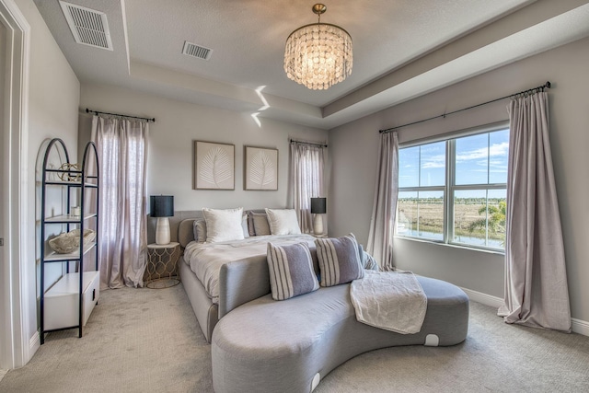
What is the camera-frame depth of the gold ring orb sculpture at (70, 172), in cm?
259.2
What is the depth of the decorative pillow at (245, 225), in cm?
400.8
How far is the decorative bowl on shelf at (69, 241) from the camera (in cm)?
222.5
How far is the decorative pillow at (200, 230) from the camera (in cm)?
366.8
